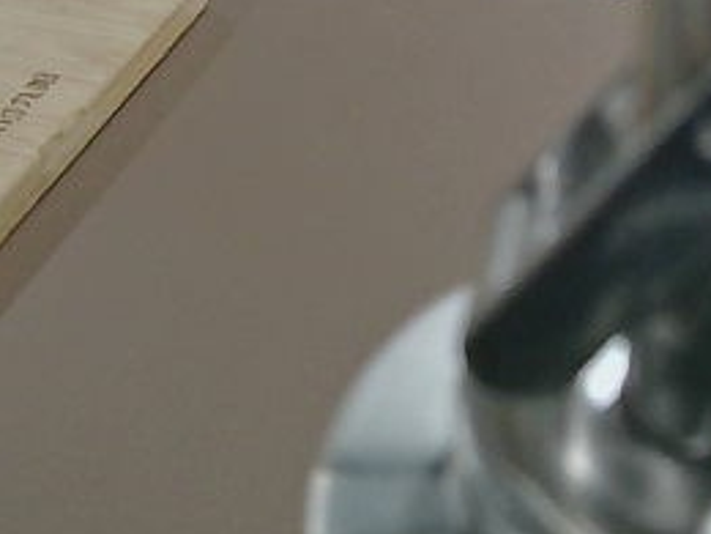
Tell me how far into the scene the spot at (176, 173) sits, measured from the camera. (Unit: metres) Around 0.484 metres.
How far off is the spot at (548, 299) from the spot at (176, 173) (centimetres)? It's about 34.6 centimetres.
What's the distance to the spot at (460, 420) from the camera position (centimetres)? The depth is 18.0 centimetres.
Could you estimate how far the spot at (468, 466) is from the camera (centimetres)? It's roughly 17.5 centimetres from the lens.
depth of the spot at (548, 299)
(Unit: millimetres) About 152 millimetres from the camera.
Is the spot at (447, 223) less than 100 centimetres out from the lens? yes
